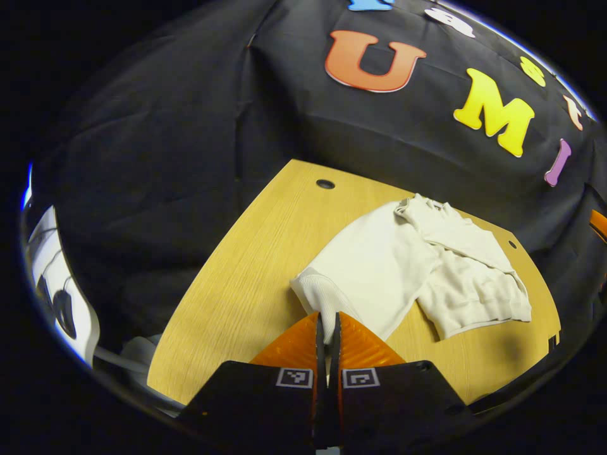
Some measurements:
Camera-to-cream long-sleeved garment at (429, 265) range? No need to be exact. I'd say 28 centimetres.
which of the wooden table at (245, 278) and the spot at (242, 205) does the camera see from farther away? It would be the spot at (242, 205).
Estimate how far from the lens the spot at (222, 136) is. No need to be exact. Depth: 57 centimetres.
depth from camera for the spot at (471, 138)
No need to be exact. About 42 centimetres.
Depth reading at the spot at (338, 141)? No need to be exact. Somewhere near 59 centimetres.
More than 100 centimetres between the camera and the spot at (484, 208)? no
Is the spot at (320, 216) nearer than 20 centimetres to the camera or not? no
